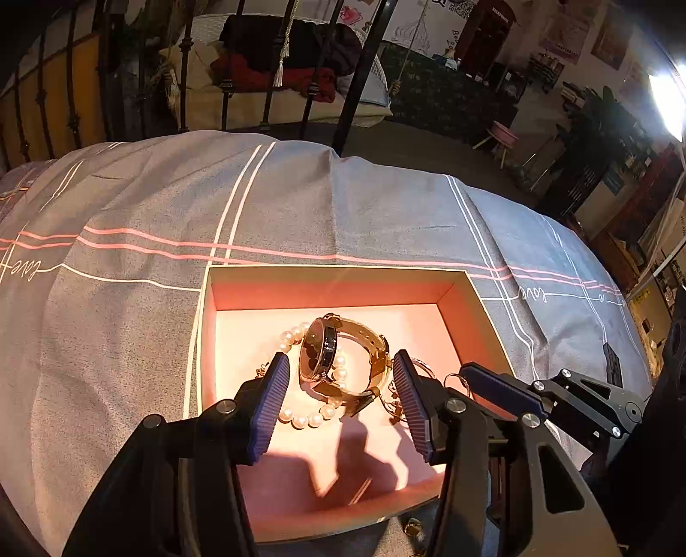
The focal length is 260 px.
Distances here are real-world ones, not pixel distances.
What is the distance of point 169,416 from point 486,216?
0.45 meters

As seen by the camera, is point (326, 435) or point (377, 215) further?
point (377, 215)

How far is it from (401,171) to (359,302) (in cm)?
25.9

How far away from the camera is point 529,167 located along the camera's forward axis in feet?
6.86

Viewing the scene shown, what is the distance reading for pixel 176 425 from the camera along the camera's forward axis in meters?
0.06

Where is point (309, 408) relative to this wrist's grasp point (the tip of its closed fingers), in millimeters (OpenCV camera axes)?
(-21, 41, 24)

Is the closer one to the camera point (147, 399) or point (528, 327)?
point (147, 399)

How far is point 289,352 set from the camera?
17.4cm

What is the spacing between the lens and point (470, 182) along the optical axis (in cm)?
165.8

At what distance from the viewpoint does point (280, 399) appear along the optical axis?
3.98 inches

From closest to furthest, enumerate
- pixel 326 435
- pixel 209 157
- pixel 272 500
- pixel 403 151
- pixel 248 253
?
pixel 272 500
pixel 326 435
pixel 248 253
pixel 209 157
pixel 403 151

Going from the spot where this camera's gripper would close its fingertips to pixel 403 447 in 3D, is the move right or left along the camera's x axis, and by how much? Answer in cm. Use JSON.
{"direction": "right", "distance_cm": 4.2}

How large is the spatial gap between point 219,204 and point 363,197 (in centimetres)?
15.9

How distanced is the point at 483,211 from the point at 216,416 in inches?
16.87

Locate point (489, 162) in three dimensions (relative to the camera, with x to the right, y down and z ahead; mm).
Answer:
(1537, -1331, 2220)

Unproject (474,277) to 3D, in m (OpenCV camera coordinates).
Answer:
(0.151, -0.013, 0.275)

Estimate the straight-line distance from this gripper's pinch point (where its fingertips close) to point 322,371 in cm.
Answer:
2.2

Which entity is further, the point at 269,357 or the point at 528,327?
the point at 528,327

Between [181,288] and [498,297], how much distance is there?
0.32 metres

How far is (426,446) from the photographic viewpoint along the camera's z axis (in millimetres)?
65

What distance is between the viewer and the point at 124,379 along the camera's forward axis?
11.7cm

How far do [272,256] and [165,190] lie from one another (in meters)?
0.13

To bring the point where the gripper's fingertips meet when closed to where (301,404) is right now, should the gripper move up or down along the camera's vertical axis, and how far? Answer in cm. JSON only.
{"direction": "down", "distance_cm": 3.9}

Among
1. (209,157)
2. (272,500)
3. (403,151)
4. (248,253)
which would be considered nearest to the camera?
(272,500)

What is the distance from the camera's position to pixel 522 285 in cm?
28.6

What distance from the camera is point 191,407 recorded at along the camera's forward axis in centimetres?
12.9

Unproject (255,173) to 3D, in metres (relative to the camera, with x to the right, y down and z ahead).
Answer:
(-0.097, -0.129, 0.262)
